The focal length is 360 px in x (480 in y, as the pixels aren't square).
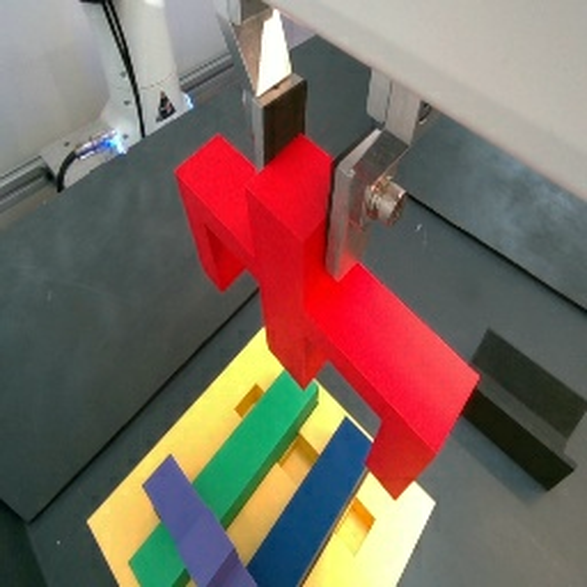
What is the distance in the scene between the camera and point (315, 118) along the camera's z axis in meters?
0.59

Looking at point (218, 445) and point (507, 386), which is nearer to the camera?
point (218, 445)

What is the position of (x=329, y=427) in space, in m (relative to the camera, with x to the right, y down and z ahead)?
(0.044, 0.103, 0.374)

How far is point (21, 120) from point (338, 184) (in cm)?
81.1

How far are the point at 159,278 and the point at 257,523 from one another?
251 millimetres

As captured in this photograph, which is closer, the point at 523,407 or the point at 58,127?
the point at 523,407

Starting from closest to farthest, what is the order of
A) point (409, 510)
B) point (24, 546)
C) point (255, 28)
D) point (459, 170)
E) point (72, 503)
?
point (255, 28) → point (409, 510) → point (24, 546) → point (72, 503) → point (459, 170)

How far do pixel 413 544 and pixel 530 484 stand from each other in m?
0.18

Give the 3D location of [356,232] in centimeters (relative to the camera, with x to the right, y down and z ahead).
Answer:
(2.7, -1.8, 13.7)

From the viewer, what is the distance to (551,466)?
37.5 cm

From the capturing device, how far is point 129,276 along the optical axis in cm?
43.2

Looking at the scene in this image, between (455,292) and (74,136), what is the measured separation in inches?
30.03

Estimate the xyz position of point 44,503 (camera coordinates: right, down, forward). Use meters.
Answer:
(-0.259, 0.167, 0.381)

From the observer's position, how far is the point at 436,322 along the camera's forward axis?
50.8cm

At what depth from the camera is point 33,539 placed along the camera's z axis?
37.1cm

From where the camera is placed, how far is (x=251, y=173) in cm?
19.0

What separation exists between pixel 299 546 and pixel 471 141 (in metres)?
0.55

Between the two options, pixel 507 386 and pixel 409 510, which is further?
pixel 507 386

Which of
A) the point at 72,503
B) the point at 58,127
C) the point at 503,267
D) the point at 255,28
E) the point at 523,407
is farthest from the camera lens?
the point at 58,127

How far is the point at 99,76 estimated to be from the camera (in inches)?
29.84

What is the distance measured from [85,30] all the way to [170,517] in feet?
2.42

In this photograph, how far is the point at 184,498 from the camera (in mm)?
298

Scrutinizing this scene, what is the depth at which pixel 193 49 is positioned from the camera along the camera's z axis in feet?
2.99
